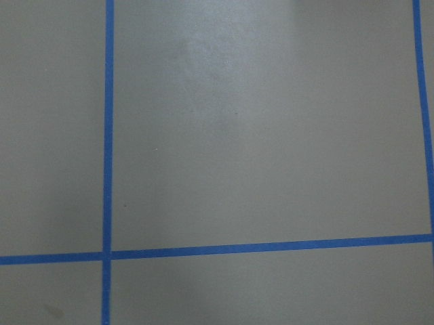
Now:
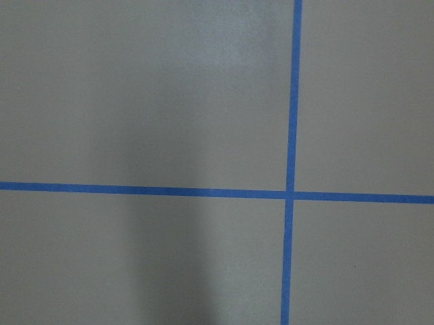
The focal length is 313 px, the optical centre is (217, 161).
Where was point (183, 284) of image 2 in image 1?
out of view
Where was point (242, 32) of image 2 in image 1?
[373, 85]
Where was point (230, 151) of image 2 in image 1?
[375, 199]
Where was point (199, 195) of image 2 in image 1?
[351, 245]
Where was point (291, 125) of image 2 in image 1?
[429, 170]
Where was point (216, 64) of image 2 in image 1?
[353, 116]
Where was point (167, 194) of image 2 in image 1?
[319, 247]
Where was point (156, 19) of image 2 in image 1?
[292, 75]
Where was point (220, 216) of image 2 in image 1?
[372, 264]
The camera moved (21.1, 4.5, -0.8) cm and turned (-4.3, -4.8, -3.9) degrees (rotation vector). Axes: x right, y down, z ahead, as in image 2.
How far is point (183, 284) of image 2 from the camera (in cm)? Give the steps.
Same point in image 1: out of view, so can't triangulate
Depth by eye ≈ 38.2 cm
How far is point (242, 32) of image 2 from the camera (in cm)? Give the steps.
Same point in image 1: (373, 85)
Lens distortion: small
Corrected for the turn = (373, 85) rotated by (4.3, 4.8, 3.9) degrees = (417, 68)
Parallax in x = 417 - 242 = 175 px
Pixels from centre = 417 - 217 = 200 px
Depth = (focal length · move right - pixels from centre · move ahead) / parallax = (313 · 21.1 - 200 · (-0.8)) / 175 = (6604.3 - (-160)) / 175 = 6764.3 / 175 = 38.7 cm
